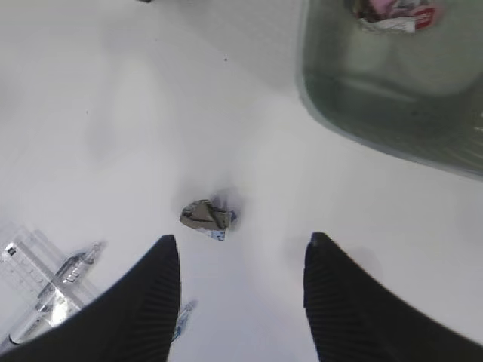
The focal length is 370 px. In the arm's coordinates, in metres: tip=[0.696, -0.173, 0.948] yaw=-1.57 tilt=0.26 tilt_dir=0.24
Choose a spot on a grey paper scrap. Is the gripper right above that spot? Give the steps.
Grey paper scrap: at (205, 216)
Spot straight below the gripper: (248, 165)
Offset right in the image: about -0.029 m
Offset up in the image: about -0.031 m
Image right, in the arm's axes = (cos(yaw), sin(yaw)) = (cos(-1.57), sin(-1.57)) = (0.001, -1.000)
Image up, in the arm's axes = (-sin(yaw), cos(yaw)) = (1.000, 0.001)
Move = offset right * image right + offset up * image up = -0.029 * (0.001, -1.000) + (-0.031) * (1.000, 0.001) = (-0.031, 0.029) m
New position = tip + move = (0.696, -0.173) + (-0.031, 0.029) = (0.665, -0.144) m
Length of the move = sqrt((-0.031)^2 + 0.029^2) = 0.042 m
Lined up (within 0.02 m)? 0.042 >= 0.02, so no
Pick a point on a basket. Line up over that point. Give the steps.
Basket: at (392, 99)
Spot straight below the gripper: (248, 165)
Offset right in the image: about 0.101 m
Offset up in the image: about 0.048 m
Image right, in the arm's axes = (cos(yaw), sin(yaw)) = (cos(-1.57), sin(-1.57)) = (0.001, -1.000)
Image up, in the arm's axes = (-sin(yaw), cos(yaw)) = (1.000, 0.001)
Move = offset right * image right + offset up * image up = 0.101 * (0.001, -1.000) + 0.048 * (1.000, 0.001) = (0.048, -0.101) m
New position = tip + move = (0.696, -0.173) + (0.048, -0.101) = (0.744, -0.274) m
Length of the move = sqrt(0.048^2 + (-0.101)^2) = 0.112 m
Lined up already (within 0.02 m)? 0.112 >= 0.02, so no
